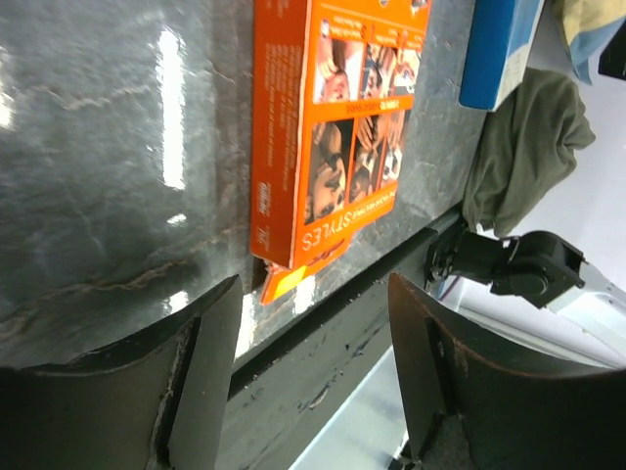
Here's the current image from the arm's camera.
Find the left/right offset of the box at (505, 23) relative to the tips of the gripper. Roughly is fine. Tell me briefly. Measured left/right from the fingertips, the box at (505, 23) sits 15 centimetres right.
Does the TCP fall short of the box at (505, 23) after 40 centimetres along its heading? no
